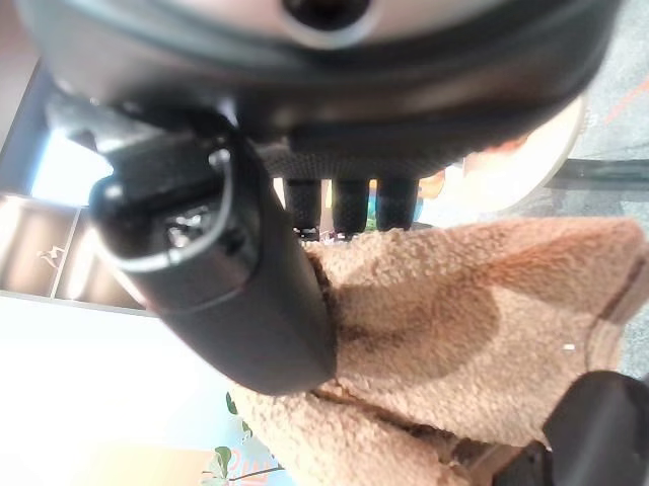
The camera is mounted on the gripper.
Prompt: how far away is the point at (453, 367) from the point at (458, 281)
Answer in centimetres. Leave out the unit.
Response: 2.6

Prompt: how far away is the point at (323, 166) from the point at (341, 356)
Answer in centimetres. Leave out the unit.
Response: 5.8

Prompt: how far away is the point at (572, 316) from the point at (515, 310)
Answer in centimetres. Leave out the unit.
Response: 1.7

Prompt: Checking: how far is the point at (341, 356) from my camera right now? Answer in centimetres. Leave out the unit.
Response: 9.6

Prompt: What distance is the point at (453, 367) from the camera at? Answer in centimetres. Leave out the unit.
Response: 9.3

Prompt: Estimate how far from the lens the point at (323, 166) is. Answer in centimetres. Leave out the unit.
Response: 7.4

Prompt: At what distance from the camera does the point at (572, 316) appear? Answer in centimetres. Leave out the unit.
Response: 9.0

